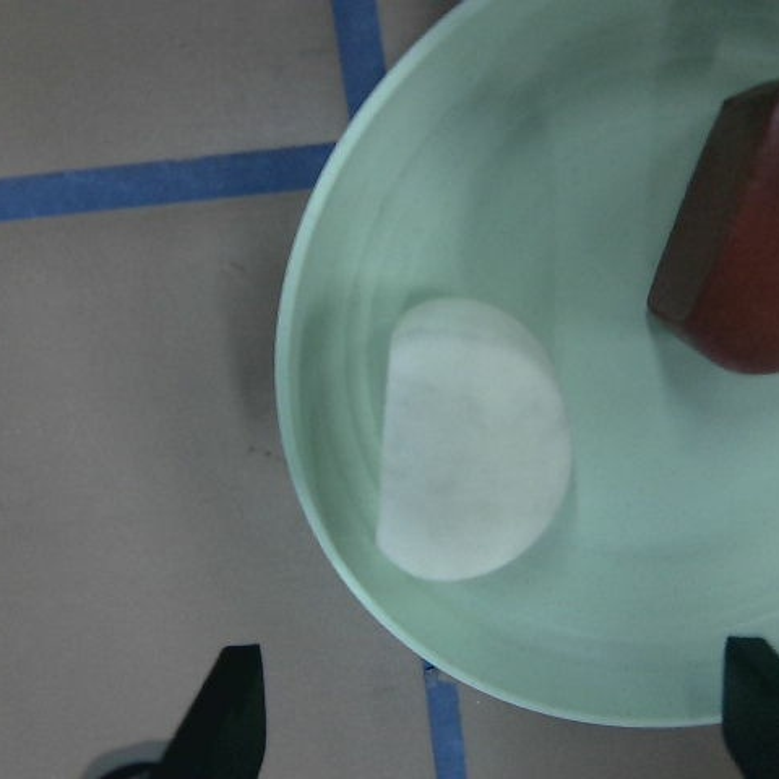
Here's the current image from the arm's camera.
- Move the end effector until it points at the plate near (510, 174) — how far in each direction, sideways and vertical? I need it in millimetres. Roughly is fine. Number only. Positive means right and down.
= +6, -106
- How far is the plate near (510, 174) from me, looking through this camera? I need it in millimetres. Roughly is fine. Number only.
= 175
